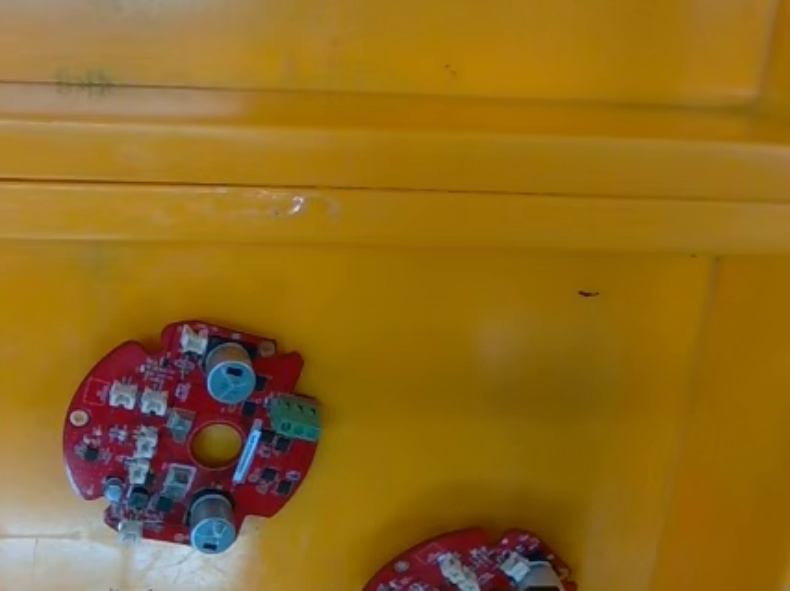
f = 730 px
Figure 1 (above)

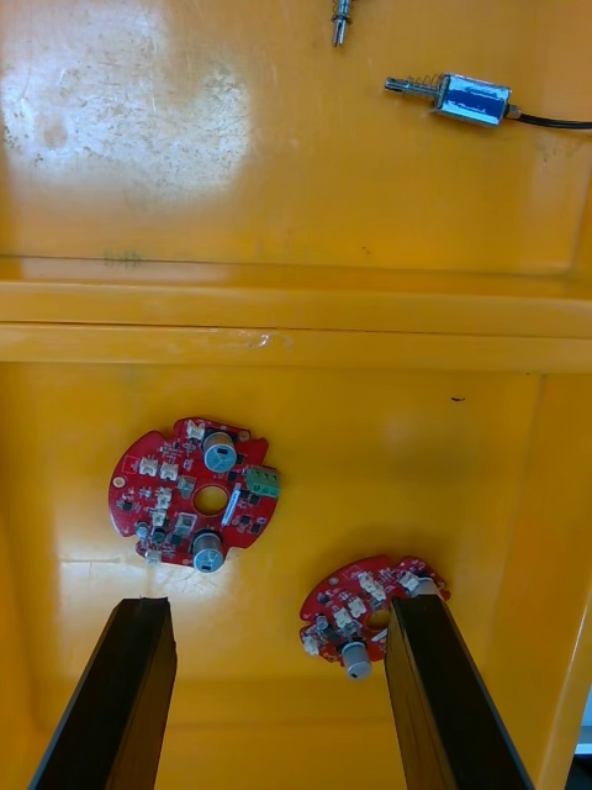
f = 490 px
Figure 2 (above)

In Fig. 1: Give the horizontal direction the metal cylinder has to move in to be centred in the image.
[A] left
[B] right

B

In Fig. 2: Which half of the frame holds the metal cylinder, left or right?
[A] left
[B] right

A

